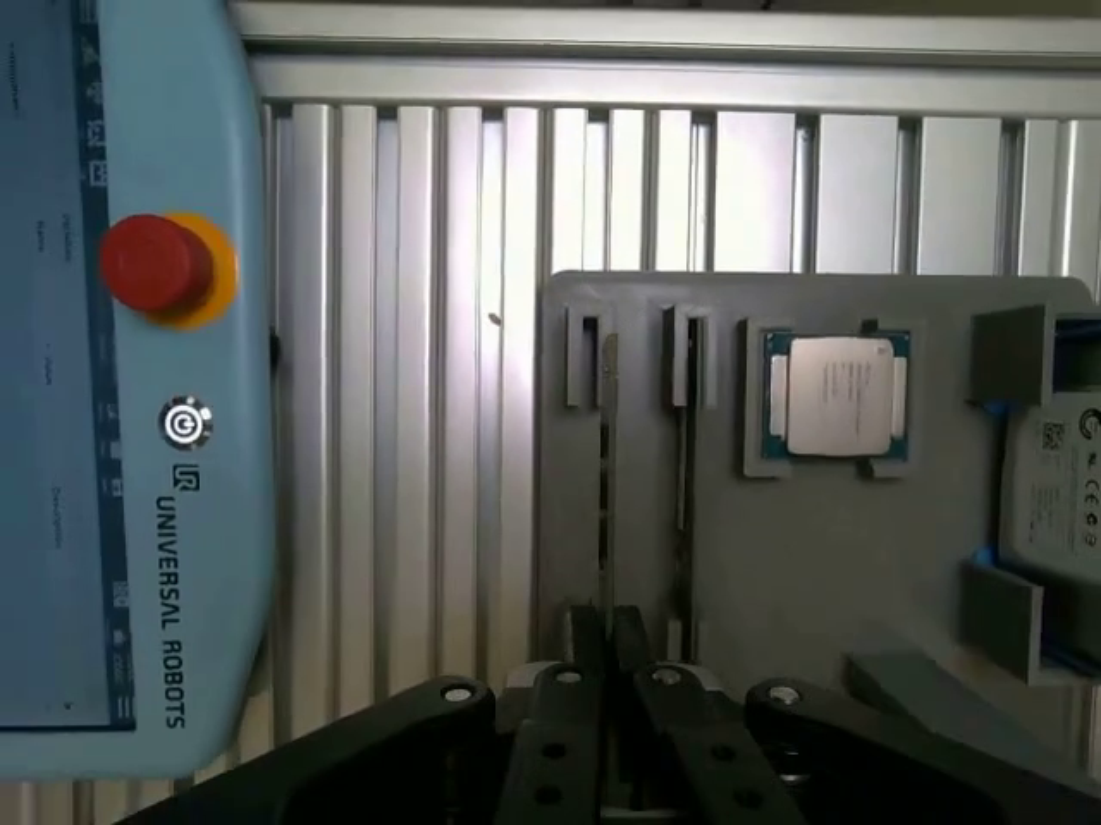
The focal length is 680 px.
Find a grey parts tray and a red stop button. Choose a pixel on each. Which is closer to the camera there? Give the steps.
Grey parts tray: pixel (816, 562), depth ~ 25.7 cm
Red stop button: pixel (155, 262), depth ~ 19.7 cm
Compare the depths: 19.7 < 25.7
Closer: red stop button
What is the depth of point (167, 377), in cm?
21.8
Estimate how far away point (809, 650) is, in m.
0.26
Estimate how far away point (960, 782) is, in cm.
7.8
